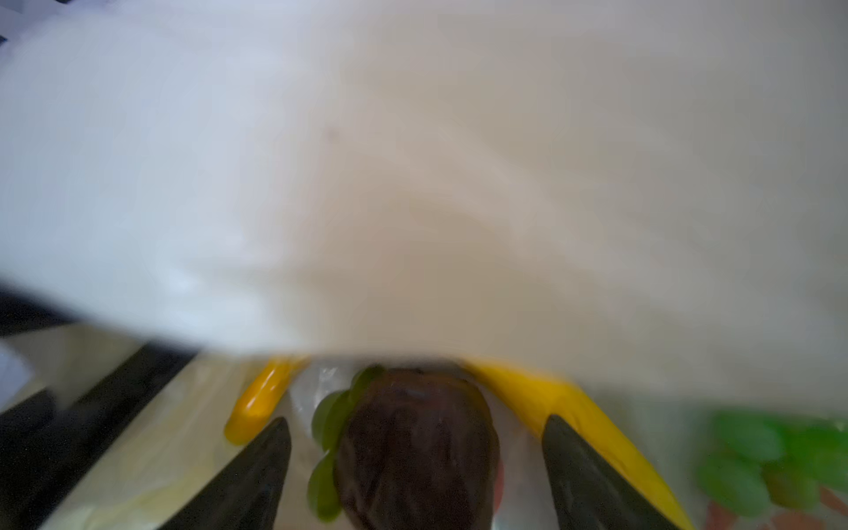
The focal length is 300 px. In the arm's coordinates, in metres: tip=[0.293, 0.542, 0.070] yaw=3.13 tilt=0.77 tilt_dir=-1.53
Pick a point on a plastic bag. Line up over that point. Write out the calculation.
Plastic bag: pixel (543, 184)
Where the gripper would land: (424, 411)
Error right in the picture ≈ 0.064 m
Error up in the picture ≈ 0.106 m
Picture right, in the arm's axes = (cos(yaw), sin(yaw)) = (cos(3.13), sin(3.13)) = (-1.000, 0.012)
Picture up, in the arm's axes = (-sin(yaw), cos(yaw)) = (-0.012, -1.000)
Move = error right * picture right + error up * picture up = 0.064 * (-1.000, 0.012) + 0.106 * (-0.012, -1.000) = (-0.065, -0.105) m
Target = tip + move = (0.293, 0.542) + (-0.065, -0.105) = (0.228, 0.437) m
Distance to move = sqrt((-0.065)^2 + (-0.105)^2) = 0.123 m
Lined up before moving (within 0.02 m)? 0.123 >= 0.02, so no
